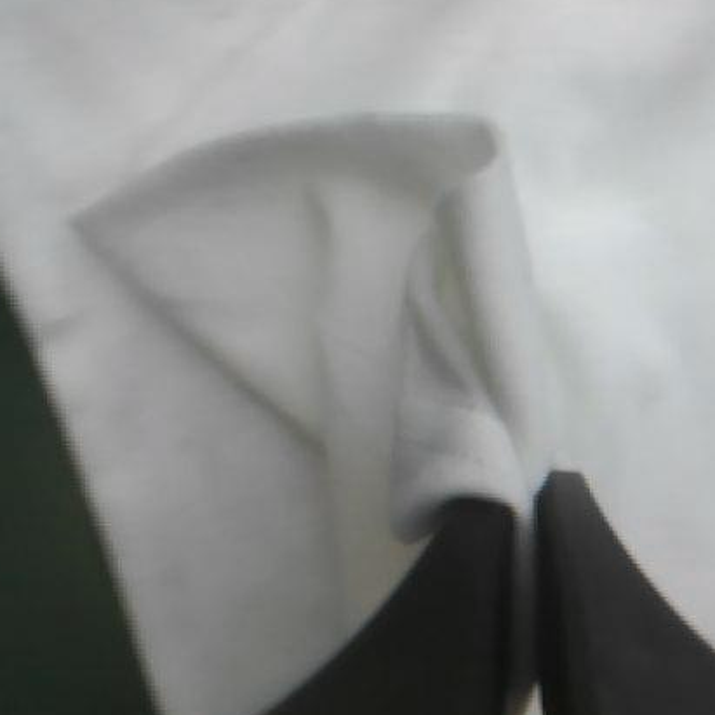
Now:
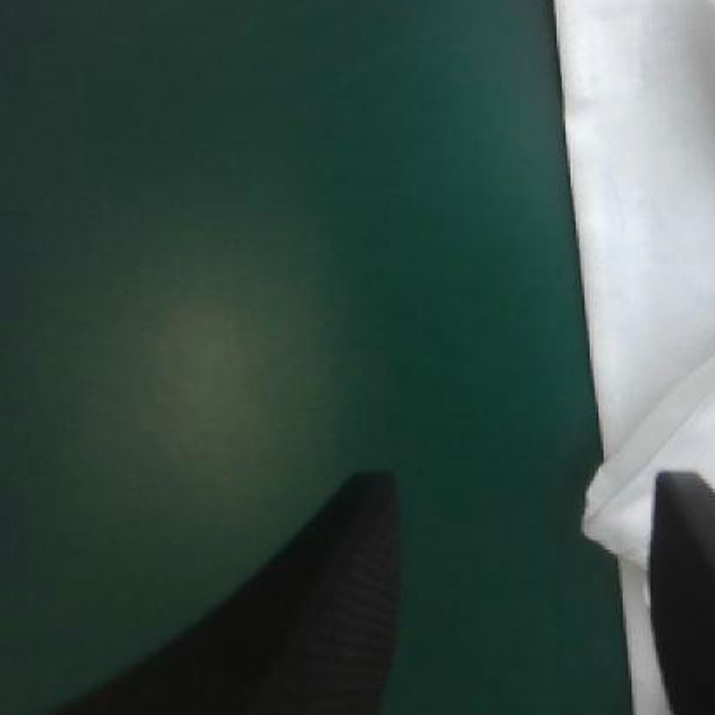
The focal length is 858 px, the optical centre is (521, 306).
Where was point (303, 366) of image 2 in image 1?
out of view
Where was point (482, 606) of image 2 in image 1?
out of view
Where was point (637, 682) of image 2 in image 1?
out of view
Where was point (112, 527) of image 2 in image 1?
out of view
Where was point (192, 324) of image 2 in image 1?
out of view
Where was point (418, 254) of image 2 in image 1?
out of view
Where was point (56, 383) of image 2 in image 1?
out of view
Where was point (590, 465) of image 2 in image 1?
out of view
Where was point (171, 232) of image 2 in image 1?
out of view
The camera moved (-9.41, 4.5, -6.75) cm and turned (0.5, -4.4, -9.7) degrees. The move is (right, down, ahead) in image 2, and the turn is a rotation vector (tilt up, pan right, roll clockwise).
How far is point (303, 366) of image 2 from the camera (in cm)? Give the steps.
In image 1: out of view, so can't triangulate
Estimated depth ≈ 25.1 cm
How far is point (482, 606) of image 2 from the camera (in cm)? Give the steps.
In image 1: out of view, so can't triangulate
Estimated depth ≈ 25.6 cm
